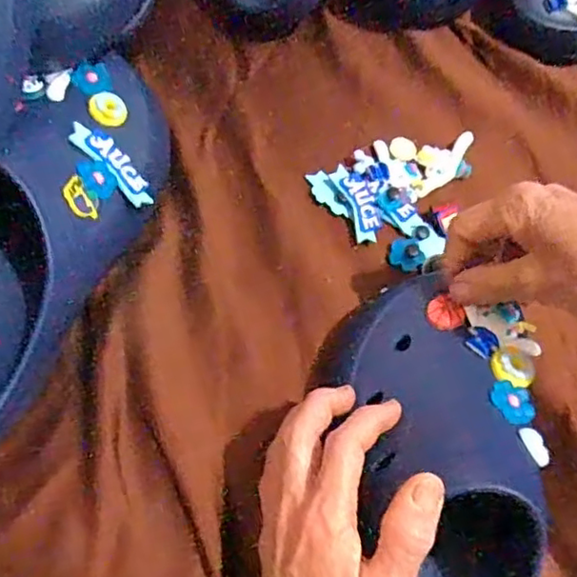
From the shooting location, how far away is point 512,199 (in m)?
0.311

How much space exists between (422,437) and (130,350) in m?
0.187

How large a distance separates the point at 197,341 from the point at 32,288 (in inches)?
4.32

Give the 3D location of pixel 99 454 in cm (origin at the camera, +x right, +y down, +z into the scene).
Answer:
(-11.3, 9.9, 36.6)

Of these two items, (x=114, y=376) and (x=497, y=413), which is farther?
(x=114, y=376)

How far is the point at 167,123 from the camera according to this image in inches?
17.99

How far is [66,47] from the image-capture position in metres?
0.403

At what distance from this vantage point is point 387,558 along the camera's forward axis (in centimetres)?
26.6

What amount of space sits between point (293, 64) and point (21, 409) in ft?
1.094

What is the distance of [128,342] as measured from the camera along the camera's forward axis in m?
0.391

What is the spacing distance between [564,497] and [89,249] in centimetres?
33.9

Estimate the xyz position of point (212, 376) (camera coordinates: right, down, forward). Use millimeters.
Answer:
(-48, 56, 392)

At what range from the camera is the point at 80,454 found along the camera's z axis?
365mm

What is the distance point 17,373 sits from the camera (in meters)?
0.377

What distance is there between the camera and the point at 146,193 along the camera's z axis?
393 millimetres

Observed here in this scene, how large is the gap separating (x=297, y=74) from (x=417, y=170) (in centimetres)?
12.9

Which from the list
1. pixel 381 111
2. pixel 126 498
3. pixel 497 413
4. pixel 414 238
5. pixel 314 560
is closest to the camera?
pixel 314 560

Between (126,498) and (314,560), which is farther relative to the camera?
(126,498)

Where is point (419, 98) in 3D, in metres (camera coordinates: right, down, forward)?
(0.107, -0.156, 0.504)

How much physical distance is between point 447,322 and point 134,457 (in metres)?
0.200

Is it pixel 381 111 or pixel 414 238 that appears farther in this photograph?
pixel 381 111

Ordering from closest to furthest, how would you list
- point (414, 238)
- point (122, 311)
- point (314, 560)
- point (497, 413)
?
point (314, 560)
point (497, 413)
point (122, 311)
point (414, 238)

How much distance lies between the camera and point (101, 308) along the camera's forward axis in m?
0.399
